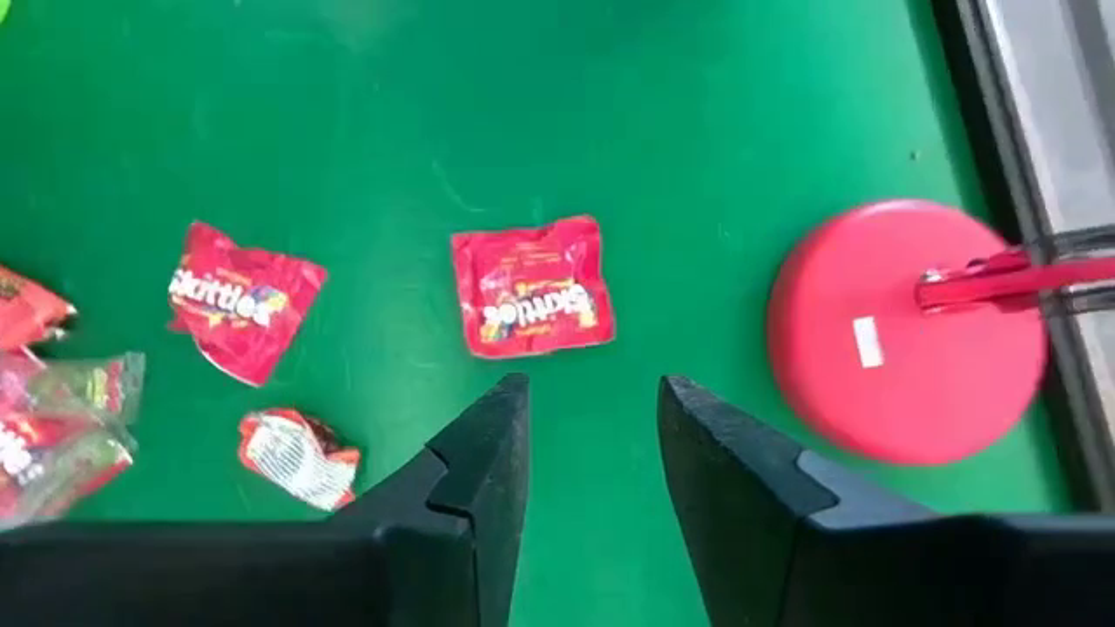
### Please work out how wide the red pack is.
(A) 40 mm
(B) 20 mm
(C) 80 mm
C

### what depth is the red pack at
(A) 1210 mm
(B) 613 mm
(C) 157 mm
(D) 311 mm
D

